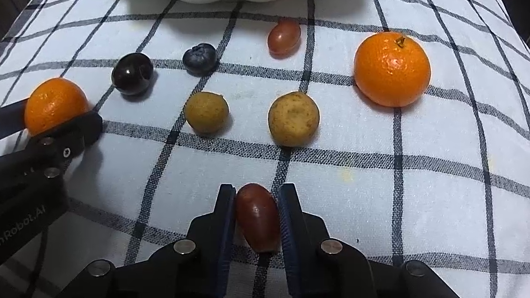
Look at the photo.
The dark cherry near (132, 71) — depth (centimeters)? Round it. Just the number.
16

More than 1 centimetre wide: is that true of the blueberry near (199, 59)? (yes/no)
yes

